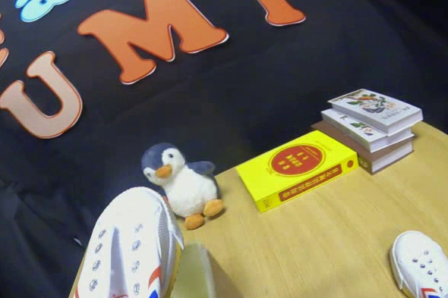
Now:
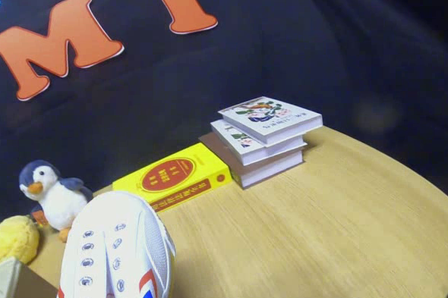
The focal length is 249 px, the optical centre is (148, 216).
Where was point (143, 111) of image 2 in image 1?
[253, 98]
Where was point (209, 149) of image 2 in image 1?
[329, 136]
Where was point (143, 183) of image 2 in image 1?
[274, 168]
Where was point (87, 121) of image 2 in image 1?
[198, 107]
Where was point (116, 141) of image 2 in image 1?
[228, 128]
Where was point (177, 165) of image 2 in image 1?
[303, 151]
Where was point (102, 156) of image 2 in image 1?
[213, 143]
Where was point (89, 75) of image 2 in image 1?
[195, 61]
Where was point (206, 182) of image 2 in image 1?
[338, 167]
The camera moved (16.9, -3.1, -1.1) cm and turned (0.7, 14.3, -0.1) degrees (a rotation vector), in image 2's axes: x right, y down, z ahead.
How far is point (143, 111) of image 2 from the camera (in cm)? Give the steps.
Match in image 1: (253, 98)
Lens distortion: too large to triangulate
Depth by eye ≈ 69.5 cm
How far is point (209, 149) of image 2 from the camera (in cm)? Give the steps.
Match in image 1: (329, 136)
Lens distortion: too large to triangulate
Depth by eye ≈ 58.3 cm
